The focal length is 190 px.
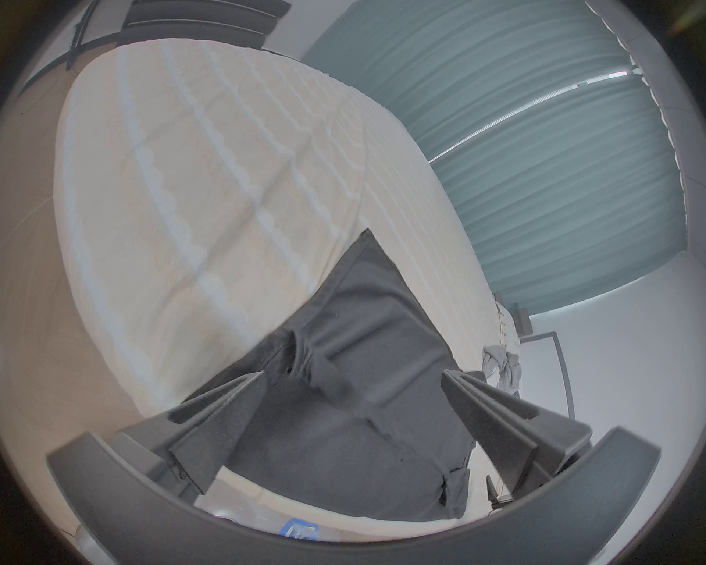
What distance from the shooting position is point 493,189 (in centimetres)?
118.0

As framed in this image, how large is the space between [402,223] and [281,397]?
0.36 meters

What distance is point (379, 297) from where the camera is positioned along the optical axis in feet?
0.79

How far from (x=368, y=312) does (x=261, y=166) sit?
0.20 m

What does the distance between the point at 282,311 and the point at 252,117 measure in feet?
0.83

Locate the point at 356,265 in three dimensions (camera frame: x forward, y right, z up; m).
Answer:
(0.233, 0.006, 0.021)

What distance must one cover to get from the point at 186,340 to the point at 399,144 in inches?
34.12

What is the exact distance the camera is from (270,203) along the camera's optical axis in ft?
0.57

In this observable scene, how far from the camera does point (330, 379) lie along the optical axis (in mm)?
161

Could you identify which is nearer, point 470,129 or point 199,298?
point 199,298

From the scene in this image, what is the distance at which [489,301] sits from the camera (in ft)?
3.48

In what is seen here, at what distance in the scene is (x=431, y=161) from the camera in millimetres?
1316

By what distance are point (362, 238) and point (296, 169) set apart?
125mm

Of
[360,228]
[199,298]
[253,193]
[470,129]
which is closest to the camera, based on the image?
[199,298]

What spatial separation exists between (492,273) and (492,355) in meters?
1.29

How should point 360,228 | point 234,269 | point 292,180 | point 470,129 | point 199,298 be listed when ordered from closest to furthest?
point 199,298 → point 234,269 → point 292,180 → point 360,228 → point 470,129

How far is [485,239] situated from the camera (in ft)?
4.63

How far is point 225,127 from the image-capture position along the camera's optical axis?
0.15m

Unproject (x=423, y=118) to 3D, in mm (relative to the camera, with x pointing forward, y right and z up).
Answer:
(1172, 573, 1310)

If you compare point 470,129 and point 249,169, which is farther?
point 470,129

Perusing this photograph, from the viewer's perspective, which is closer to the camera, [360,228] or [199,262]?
[199,262]

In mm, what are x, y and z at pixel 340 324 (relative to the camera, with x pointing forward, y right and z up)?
(187, -11, -42)

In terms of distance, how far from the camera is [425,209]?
55.6 centimetres
